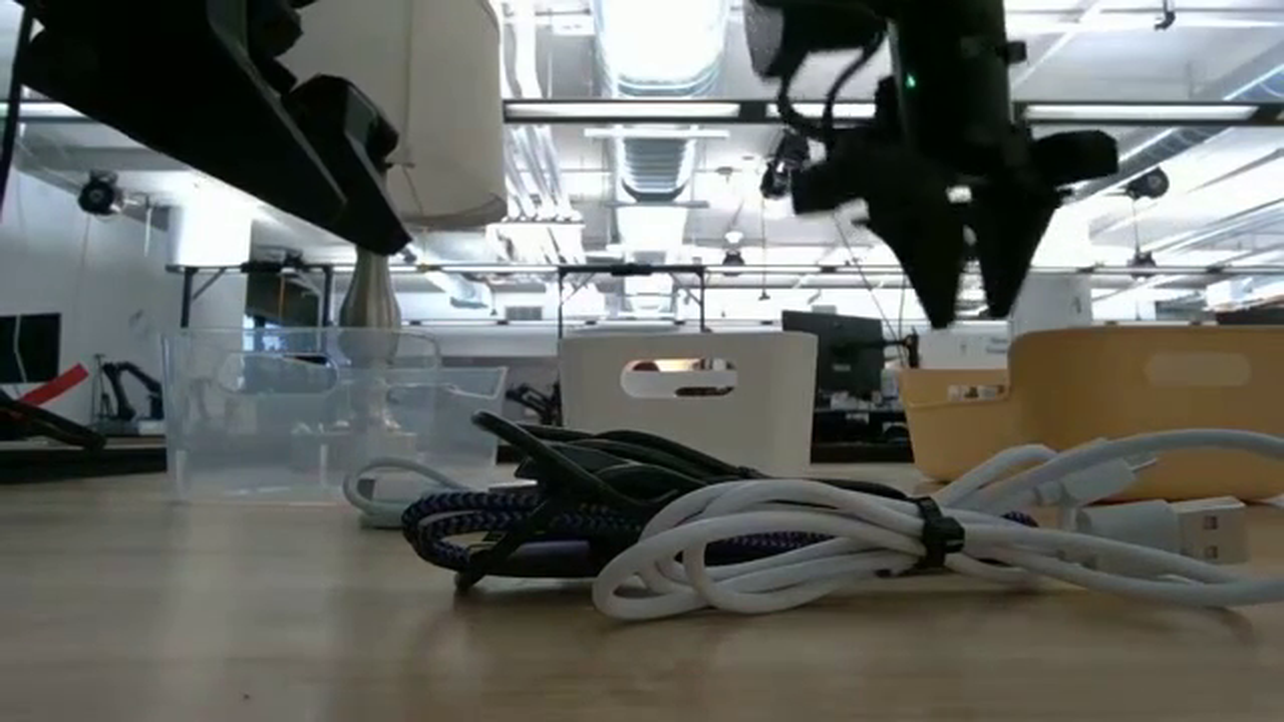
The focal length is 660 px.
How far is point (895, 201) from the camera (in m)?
0.33
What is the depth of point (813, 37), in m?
0.33
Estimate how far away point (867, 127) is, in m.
0.38
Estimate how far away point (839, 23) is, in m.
0.32
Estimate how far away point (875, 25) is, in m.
0.33
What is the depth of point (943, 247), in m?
0.33
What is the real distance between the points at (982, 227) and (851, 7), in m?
0.15
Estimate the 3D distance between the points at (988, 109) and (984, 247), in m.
0.08
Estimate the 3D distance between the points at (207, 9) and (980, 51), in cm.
32.5
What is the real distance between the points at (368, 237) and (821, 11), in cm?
23.8
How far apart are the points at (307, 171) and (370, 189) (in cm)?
5.4
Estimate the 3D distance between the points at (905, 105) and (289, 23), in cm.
29.2
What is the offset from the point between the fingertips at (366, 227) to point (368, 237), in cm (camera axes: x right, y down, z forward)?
-0.9, -0.1, 2.3
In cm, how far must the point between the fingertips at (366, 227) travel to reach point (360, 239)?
2.6
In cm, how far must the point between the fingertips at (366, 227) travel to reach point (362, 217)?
2.8
